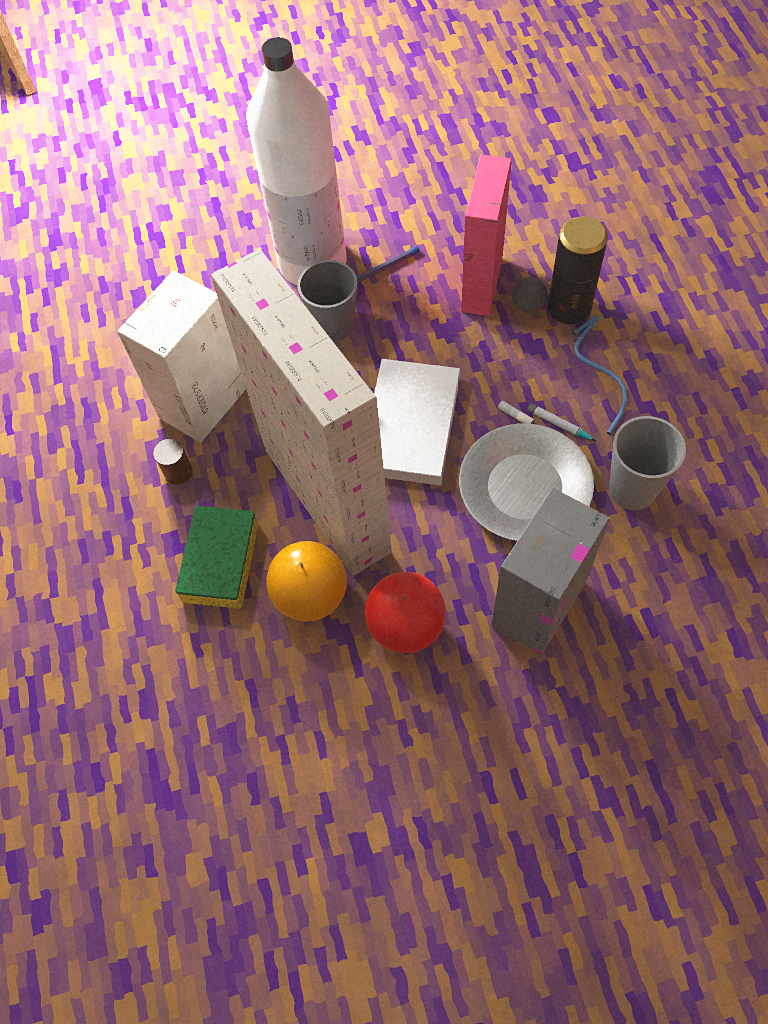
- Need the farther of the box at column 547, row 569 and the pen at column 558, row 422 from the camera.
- The pen.
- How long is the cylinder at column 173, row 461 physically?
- 5.3 centimetres.
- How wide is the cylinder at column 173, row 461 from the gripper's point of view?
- 3.3 centimetres.
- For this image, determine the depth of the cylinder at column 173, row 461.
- 105.8 centimetres.
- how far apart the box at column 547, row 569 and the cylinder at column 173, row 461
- 43.7 centimetres.
